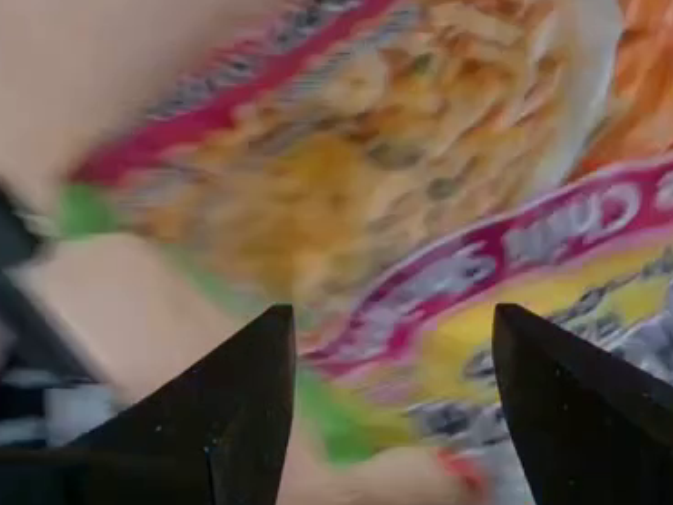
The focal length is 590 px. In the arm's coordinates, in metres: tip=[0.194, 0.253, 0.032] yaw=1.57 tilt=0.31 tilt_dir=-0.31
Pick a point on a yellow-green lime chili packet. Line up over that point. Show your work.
Yellow-green lime chili packet: pixel (497, 168)
Where the gripper would land: (403, 264)
Gap right in the picture ≈ 0.017 m
Gap up in the picture ≈ 0.023 m
Picture right, in the arm's axes = (cos(yaw), sin(yaw)) = (cos(1.57), sin(1.57)) = (0.001, 1.000)
Picture up, in the arm's axes = (-sin(yaw), cos(yaw)) = (-1.000, 0.001)
Move = gap right × picture right + gap up × picture up = 0.017 × (0.001, 1.000) + 0.023 × (-1.000, 0.001) = (-0.023, 0.017) m
New position = tip + move = (0.194, 0.253) + (-0.023, 0.017) = (0.171, 0.270) m
Distance to move = √((-0.023)² + 0.017²) = 0.029 m
Lined up already (within 0.02 m)? 0.029 ≥ 0.02, so no
